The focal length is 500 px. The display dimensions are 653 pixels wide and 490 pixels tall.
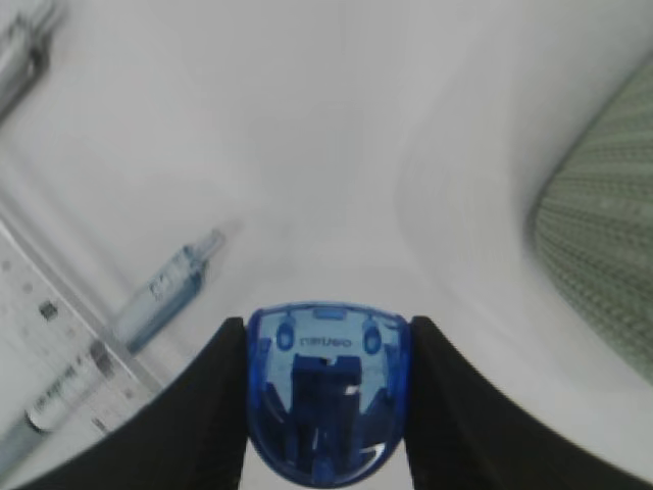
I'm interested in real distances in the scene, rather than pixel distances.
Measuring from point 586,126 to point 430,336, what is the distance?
5.37 inches

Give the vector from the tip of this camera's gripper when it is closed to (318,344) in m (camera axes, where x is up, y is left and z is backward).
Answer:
(0.000, 0.001, 0.014)

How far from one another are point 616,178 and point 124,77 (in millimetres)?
165

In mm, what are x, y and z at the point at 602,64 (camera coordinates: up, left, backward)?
(61, -104, -192)

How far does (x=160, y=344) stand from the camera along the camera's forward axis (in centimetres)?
19.4

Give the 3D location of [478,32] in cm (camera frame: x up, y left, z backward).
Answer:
(7.1, -5.5, -18.4)

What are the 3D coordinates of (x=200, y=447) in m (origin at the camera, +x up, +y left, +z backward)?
(-0.031, 0.018, -0.070)

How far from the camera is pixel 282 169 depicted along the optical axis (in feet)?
0.612

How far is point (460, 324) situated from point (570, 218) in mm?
62

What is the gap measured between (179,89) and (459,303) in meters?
0.135

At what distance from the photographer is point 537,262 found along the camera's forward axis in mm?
204

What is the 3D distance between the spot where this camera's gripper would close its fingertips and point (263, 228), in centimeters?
7.7

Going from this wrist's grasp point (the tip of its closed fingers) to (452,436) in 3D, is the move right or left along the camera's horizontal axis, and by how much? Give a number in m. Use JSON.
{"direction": "right", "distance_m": 0.020}

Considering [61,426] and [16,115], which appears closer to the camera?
[16,115]

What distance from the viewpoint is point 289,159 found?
186 millimetres

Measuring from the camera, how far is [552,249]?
183 millimetres

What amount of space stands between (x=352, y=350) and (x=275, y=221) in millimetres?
91

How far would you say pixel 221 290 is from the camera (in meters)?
0.193

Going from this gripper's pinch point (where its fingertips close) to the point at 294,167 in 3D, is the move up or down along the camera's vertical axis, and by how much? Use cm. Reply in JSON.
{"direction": "up", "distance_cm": 4.7}

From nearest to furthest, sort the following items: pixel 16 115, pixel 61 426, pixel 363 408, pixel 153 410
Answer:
1. pixel 153 410
2. pixel 363 408
3. pixel 16 115
4. pixel 61 426

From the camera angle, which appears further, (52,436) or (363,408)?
(52,436)

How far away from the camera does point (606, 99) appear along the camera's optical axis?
0.195 meters

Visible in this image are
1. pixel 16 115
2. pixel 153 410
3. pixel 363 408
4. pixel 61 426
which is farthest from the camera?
pixel 61 426

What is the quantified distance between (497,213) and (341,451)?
122 mm

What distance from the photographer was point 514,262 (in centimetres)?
20.4

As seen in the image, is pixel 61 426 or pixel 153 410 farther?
pixel 61 426

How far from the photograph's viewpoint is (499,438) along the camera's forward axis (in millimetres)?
71
